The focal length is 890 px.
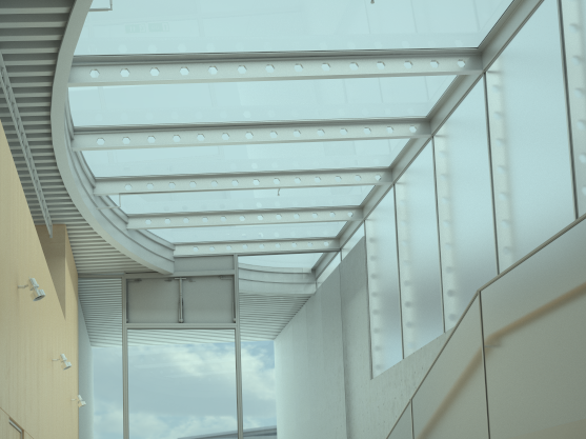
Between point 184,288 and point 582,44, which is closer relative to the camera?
point 582,44

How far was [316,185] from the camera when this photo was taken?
523 inches

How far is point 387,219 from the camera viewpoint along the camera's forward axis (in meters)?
13.8

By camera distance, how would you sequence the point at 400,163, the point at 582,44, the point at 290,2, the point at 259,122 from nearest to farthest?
the point at 582,44
the point at 290,2
the point at 259,122
the point at 400,163

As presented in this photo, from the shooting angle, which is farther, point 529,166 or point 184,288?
point 184,288

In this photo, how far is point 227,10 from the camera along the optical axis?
8.94m

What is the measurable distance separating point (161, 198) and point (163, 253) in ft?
7.10

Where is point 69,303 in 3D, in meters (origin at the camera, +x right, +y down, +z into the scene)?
(-3.35, 1.25, 13.37)

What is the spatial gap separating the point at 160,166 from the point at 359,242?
4.13m

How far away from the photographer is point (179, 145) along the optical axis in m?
11.3

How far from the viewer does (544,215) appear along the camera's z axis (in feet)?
28.3

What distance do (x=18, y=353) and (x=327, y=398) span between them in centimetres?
934

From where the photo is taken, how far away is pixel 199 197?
13.9m

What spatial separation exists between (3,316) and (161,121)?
16.9 ft

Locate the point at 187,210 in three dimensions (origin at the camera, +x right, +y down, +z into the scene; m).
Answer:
(-1.67, -0.12, 14.43)

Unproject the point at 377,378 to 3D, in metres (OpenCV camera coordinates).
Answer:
(1.32, 2.46, 13.82)

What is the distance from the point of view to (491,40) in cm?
1012

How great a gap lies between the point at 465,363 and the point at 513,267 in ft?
3.13

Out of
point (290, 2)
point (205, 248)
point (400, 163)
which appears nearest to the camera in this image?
point (290, 2)

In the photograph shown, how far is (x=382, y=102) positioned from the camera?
11348mm

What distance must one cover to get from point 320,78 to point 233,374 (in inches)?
278

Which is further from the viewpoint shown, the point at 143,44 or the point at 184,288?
the point at 184,288

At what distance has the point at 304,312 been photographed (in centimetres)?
1619
